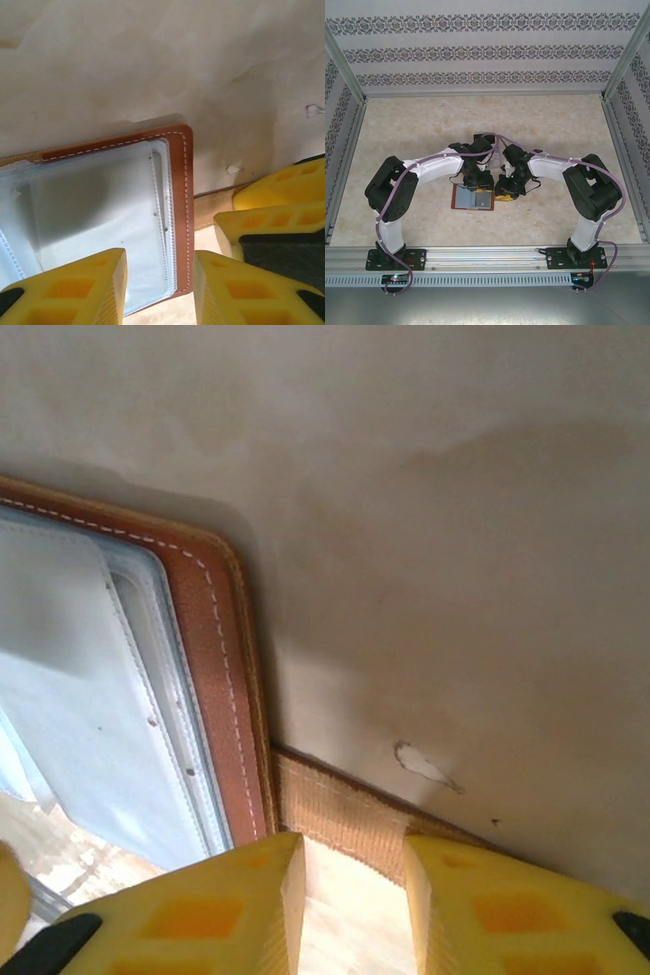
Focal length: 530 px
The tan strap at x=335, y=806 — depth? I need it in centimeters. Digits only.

9.5

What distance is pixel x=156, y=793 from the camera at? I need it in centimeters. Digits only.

11.3

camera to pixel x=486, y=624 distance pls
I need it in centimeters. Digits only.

6.0

